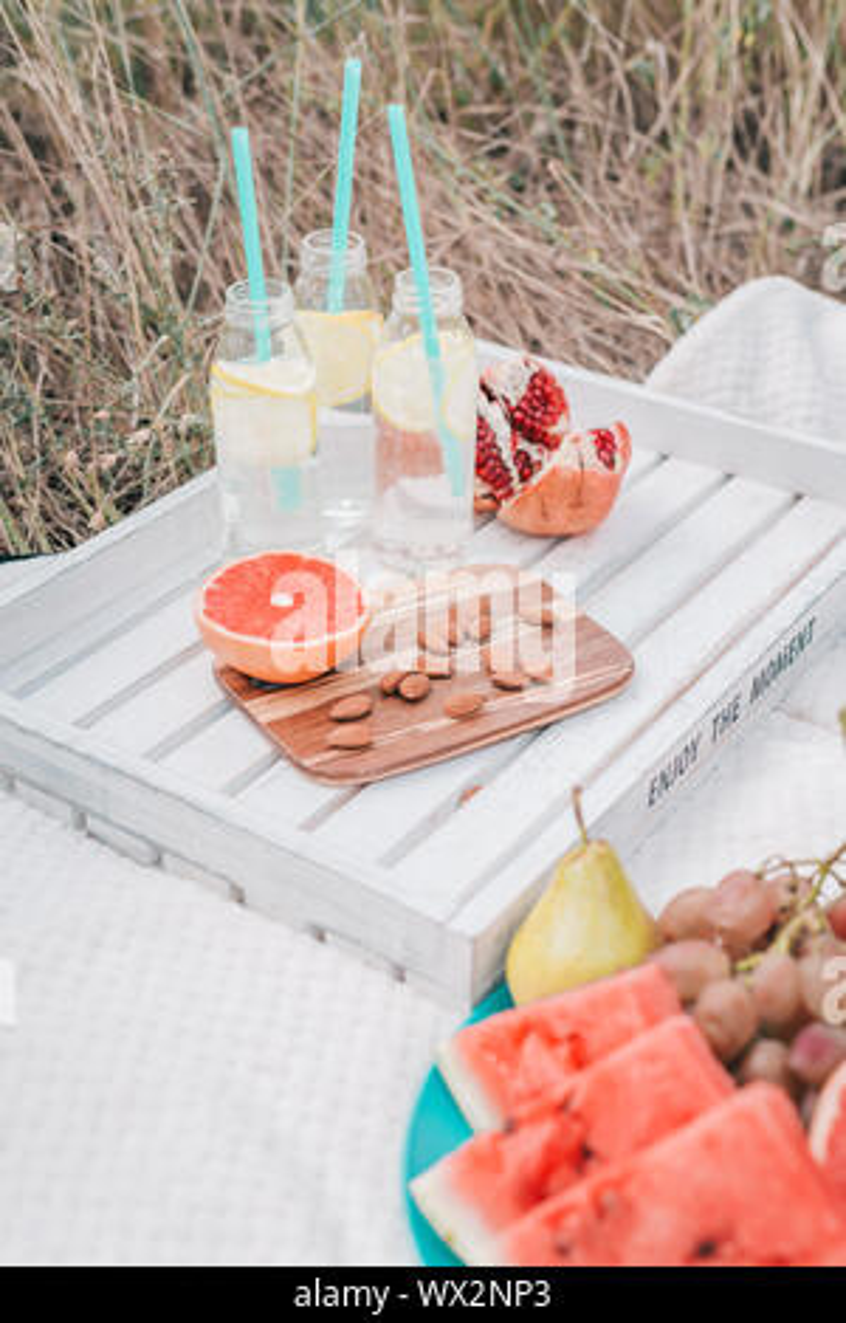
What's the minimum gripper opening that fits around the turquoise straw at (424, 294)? It measures about 6 mm.
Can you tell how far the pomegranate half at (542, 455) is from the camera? Somewhere near 1213 mm.
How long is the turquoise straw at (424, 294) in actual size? It's 194 mm long.
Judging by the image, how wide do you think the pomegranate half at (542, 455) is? I'd put it at 84 mm.
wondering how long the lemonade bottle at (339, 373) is My estimate is 153 mm.
